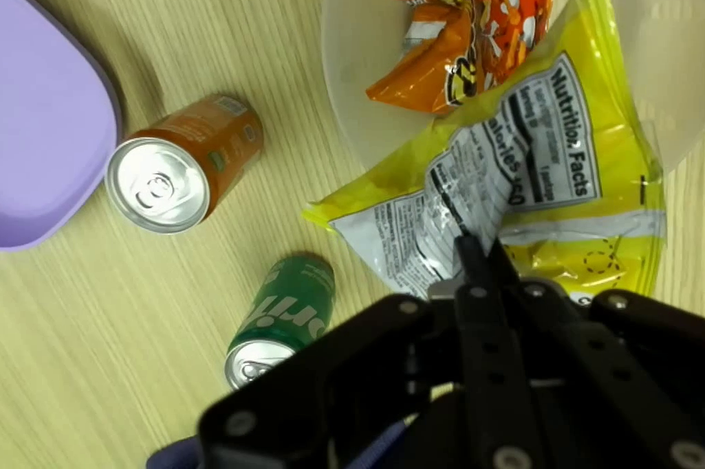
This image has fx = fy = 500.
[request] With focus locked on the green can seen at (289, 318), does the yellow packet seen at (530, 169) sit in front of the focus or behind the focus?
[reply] In front of the focus
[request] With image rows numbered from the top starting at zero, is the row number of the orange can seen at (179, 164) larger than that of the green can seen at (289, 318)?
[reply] No
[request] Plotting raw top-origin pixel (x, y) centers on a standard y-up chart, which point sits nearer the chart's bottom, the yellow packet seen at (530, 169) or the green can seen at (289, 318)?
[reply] The yellow packet
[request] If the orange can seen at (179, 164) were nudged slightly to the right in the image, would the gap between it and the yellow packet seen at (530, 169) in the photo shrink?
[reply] Yes
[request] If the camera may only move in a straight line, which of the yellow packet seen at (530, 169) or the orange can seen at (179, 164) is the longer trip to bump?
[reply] The orange can
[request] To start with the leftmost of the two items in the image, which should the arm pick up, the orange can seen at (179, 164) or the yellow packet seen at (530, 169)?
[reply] The orange can
